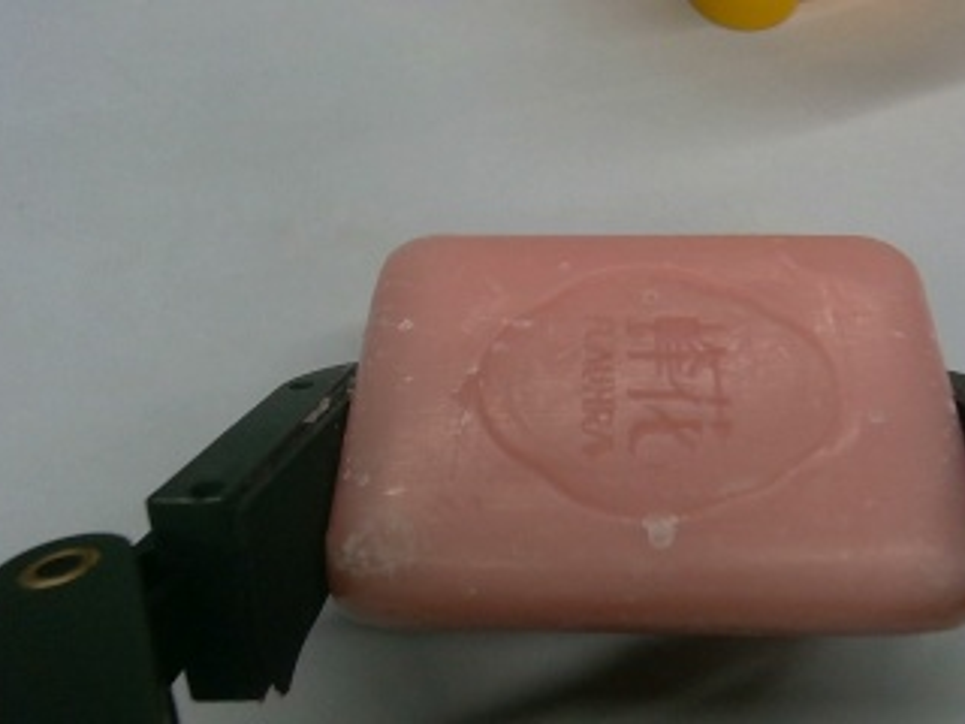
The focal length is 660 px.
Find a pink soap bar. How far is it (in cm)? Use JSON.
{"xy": [655, 444], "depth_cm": 7.5}
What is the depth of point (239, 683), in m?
0.066
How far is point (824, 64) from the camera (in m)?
0.157
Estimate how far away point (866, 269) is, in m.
0.087
